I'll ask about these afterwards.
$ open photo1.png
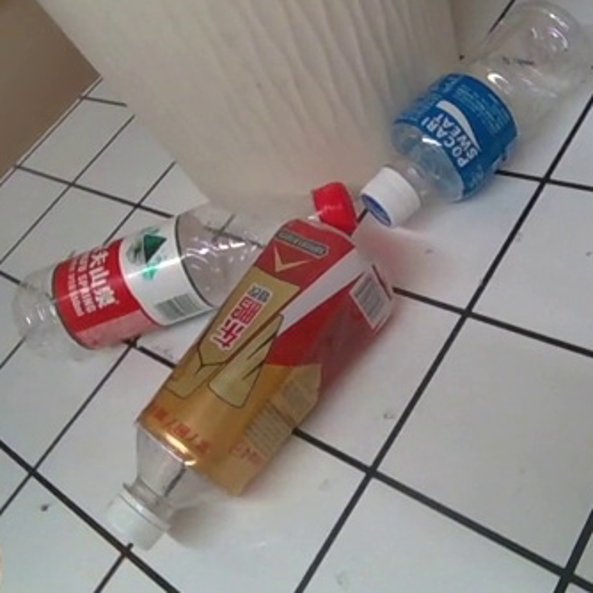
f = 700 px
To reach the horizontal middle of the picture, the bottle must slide left.
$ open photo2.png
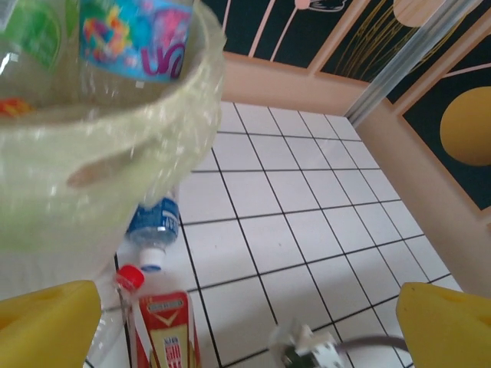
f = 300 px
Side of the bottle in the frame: left.
